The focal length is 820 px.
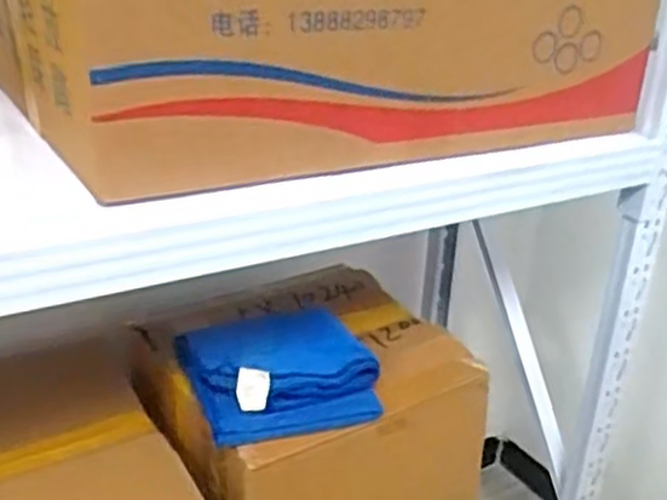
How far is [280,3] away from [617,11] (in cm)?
37.5

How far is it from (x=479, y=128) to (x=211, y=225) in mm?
289

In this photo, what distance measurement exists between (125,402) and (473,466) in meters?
0.42

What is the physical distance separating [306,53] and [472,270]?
0.75 m

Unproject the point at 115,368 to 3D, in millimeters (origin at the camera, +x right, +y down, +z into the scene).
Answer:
(-258, 143, 1014)

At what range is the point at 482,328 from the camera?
142.2cm

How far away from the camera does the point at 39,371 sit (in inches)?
40.97

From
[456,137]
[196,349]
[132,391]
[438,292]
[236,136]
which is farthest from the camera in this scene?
[438,292]

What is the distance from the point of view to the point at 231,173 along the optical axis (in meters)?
0.73

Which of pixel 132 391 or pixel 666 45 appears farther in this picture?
pixel 132 391

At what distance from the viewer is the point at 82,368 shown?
1026 mm

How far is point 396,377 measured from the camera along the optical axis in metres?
0.92

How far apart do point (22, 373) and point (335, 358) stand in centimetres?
41.2

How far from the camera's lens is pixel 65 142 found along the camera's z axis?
730mm

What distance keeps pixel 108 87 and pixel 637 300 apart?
0.67 metres

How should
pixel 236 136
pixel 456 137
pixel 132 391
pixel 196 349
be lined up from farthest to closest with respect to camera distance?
1. pixel 132 391
2. pixel 196 349
3. pixel 456 137
4. pixel 236 136

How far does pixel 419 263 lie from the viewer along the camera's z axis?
132.1 cm

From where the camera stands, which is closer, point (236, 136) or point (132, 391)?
point (236, 136)

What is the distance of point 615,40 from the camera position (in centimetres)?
82.2

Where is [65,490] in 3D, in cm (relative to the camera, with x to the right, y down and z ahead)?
(-26.4, 24.0, 84.0)

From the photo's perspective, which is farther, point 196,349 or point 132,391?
point 132,391

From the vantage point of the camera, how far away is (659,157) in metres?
0.89

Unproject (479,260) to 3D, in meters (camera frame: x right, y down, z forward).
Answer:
(0.242, 0.018, 1.340)
